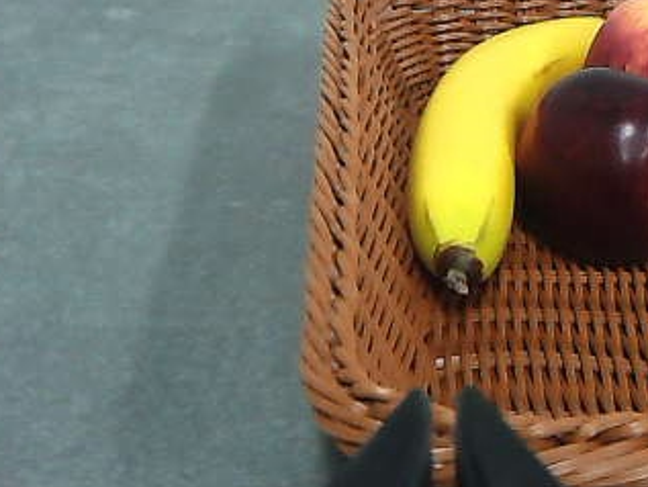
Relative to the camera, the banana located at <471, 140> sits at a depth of 316 mm.
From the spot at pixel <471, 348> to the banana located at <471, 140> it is 74 mm.
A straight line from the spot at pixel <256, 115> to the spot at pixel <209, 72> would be 53 mm long.
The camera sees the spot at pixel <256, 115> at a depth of 435 mm.
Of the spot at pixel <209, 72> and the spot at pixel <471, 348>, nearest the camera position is the spot at pixel <471, 348>.
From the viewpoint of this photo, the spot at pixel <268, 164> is 400 mm away.
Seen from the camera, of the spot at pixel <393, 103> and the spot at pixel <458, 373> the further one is the spot at pixel <393, 103>.
